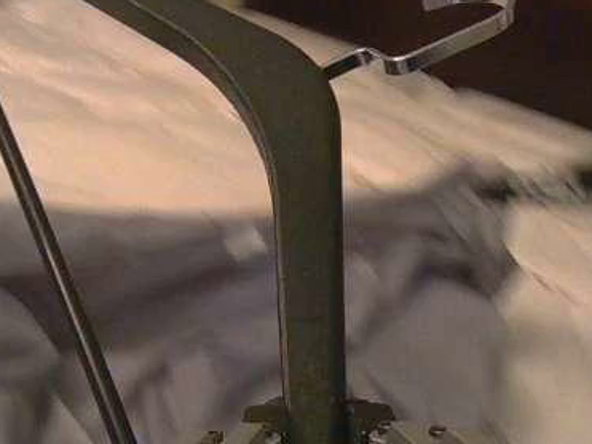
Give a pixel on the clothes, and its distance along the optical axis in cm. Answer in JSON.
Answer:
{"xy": [8, 297], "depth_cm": 35.7}

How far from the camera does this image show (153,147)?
0.868m

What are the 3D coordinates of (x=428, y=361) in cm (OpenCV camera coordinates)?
(9.0, 9.6, 42.6)

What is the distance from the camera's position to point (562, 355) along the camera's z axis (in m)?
0.616

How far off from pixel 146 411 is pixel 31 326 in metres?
0.082

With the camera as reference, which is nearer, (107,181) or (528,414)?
(528,414)

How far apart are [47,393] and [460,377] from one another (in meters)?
0.258

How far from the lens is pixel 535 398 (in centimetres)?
53.4

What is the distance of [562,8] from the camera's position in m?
1.784

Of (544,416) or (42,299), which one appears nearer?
(42,299)

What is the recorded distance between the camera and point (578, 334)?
26.34 inches

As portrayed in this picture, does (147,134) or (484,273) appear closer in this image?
(484,273)

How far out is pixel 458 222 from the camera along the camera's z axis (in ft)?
1.773

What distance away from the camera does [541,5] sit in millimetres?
1814

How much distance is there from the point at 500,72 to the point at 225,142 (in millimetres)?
1128

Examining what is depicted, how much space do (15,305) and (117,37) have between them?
1.179 meters

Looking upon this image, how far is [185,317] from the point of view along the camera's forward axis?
0.430m

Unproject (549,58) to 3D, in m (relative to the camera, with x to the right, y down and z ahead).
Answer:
(0.702, -0.450, 1.801)

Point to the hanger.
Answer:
[286,122]
